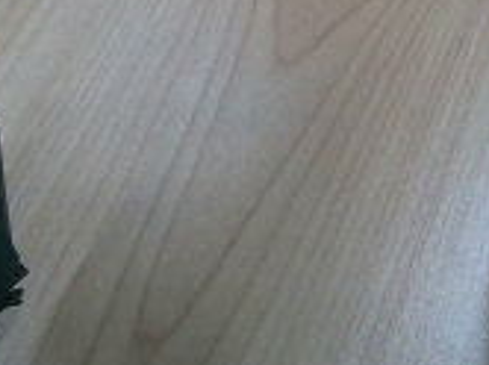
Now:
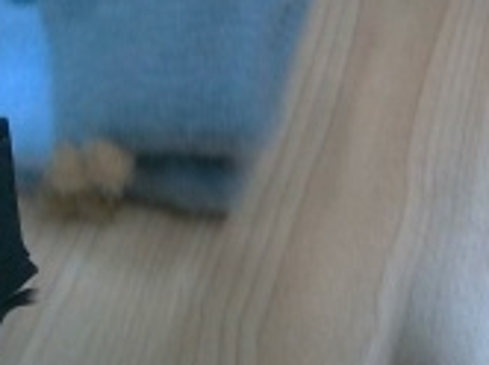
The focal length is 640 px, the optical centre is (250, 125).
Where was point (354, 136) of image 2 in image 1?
out of view
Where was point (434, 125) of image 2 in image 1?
out of view
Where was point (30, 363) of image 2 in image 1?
out of view
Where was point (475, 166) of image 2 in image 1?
out of view
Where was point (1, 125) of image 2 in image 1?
on the gripper
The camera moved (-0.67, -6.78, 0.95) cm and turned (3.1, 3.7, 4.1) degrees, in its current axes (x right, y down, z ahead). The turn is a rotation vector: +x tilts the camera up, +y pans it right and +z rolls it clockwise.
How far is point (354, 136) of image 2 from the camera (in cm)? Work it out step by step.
Same point in image 1: out of view, so can't triangulate
Depth by eye: about 15.6 cm
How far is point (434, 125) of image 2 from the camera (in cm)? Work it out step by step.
Same point in image 1: out of view, so can't triangulate
Depth by eye: about 15.8 cm
